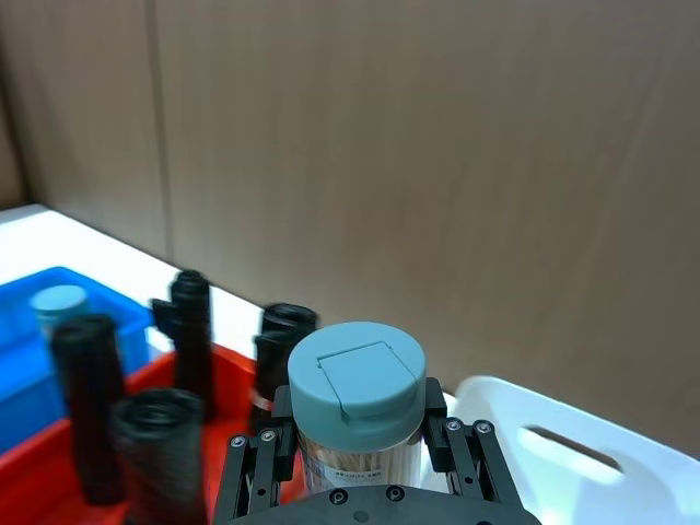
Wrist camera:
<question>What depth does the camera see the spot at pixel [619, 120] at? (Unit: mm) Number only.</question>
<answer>333</answer>
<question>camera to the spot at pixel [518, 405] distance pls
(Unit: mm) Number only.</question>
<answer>359</answer>
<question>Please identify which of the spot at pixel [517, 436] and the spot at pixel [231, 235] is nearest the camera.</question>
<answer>spot at pixel [517, 436]</answer>
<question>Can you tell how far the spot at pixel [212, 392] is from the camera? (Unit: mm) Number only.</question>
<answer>418</answer>
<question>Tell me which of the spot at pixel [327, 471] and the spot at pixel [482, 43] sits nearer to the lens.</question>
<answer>spot at pixel [327, 471]</answer>
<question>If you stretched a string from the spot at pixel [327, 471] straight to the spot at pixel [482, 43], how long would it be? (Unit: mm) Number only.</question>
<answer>361</answer>
